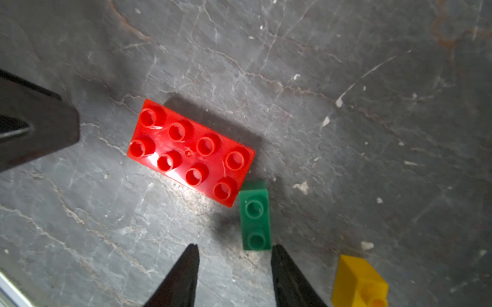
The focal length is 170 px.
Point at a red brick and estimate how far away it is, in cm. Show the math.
Pixel: (190, 152)
Opposite edges: (135, 127), (243, 180)
Size in the image = sqrt((243 - 135)^2 + (180 - 127)^2) = 120 px
True size ≈ 6.4 cm
Depth = focal length * true size / size in the image = 170 * 6.4 / 120 = 9.1 cm
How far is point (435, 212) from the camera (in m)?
0.102
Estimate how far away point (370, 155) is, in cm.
10.2
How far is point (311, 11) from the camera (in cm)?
9.7
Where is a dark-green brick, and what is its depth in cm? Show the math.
Pixel: (255, 217)
Opposite edges: (240, 216), (269, 214)
Size in the image = sqrt((269 - 240)^2 + (216 - 214)^2) = 29 px
True size ≈ 1.5 cm
Depth = focal length * true size / size in the image = 170 * 1.5 / 29 = 8.8 cm
